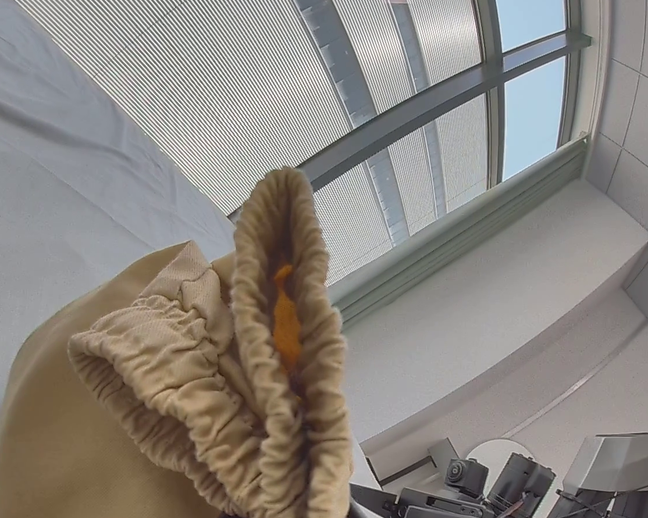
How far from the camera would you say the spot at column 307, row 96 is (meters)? Close to 1.260 m.
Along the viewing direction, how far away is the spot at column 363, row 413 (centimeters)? The camera is 180.1 cm from the spot at column 363, row 413.
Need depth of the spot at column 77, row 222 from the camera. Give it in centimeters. The camera is 33.4 cm from the spot at column 77, row 222.
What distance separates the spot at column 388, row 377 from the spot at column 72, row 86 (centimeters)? About 208.1 cm.
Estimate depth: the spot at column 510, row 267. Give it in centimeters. The camera is 205.0 cm from the spot at column 510, row 267.
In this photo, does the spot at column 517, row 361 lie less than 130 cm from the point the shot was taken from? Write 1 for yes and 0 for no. 0
